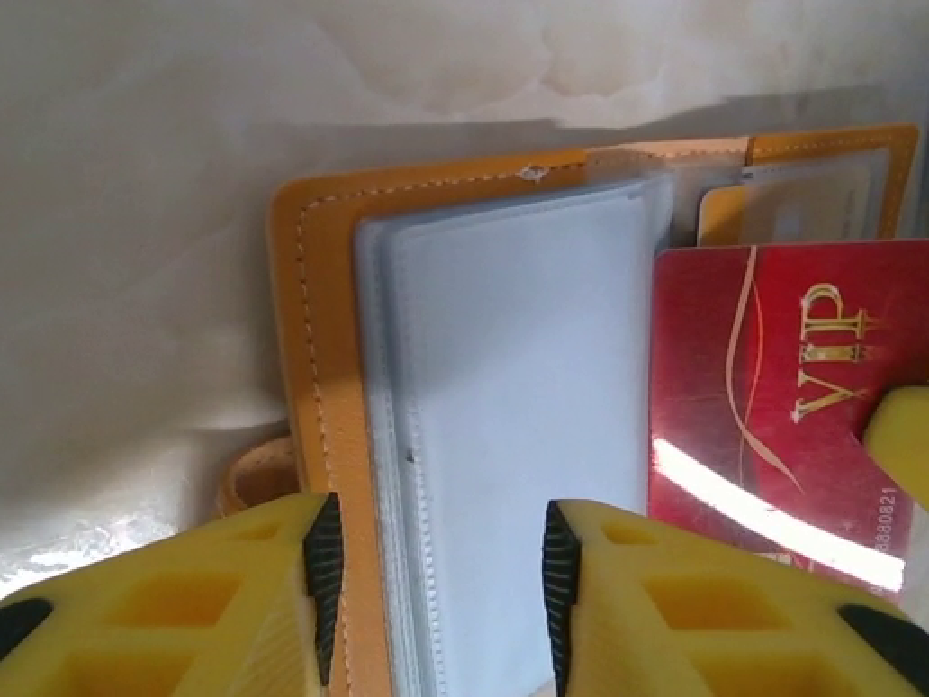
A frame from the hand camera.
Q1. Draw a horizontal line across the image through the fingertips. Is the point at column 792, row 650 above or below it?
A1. below

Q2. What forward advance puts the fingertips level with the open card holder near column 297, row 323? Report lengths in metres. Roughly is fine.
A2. 0.02

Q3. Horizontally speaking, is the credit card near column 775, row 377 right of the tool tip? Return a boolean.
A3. true

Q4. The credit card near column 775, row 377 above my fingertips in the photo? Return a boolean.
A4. true

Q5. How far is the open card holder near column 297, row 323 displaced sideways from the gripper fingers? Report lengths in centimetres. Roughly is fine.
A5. left: 2

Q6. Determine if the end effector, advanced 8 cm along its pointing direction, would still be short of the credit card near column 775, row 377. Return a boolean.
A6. false

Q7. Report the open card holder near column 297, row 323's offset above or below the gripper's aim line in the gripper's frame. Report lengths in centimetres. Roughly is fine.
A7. up: 2

